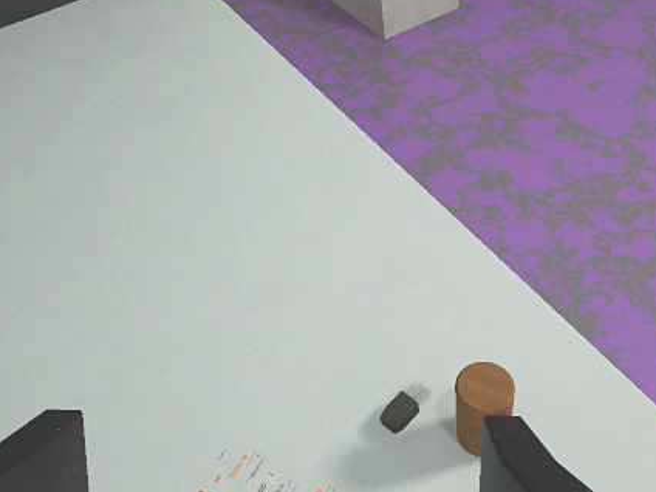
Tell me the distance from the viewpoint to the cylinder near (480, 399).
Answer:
0.331 meters
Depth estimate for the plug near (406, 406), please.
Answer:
0.384 meters
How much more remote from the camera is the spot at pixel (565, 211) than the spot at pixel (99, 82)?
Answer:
0.662 meters
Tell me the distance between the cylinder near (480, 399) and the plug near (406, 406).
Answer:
0.064 meters
